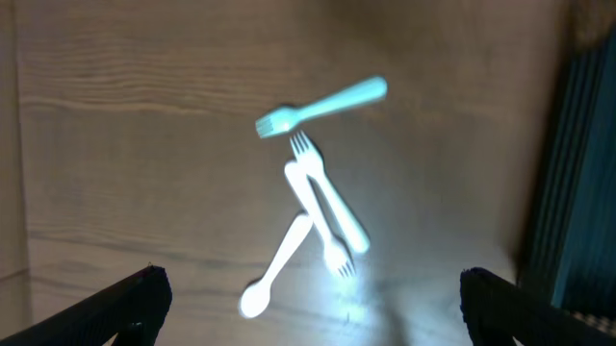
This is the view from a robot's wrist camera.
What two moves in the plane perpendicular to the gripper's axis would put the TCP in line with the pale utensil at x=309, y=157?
0.001 m to the left / 0.075 m down
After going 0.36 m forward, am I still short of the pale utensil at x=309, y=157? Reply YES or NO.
NO
